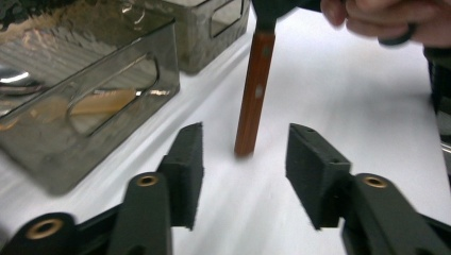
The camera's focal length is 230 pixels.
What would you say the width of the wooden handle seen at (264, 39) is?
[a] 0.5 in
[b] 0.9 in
[a]
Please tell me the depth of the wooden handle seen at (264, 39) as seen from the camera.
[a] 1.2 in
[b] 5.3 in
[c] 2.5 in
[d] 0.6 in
[b]
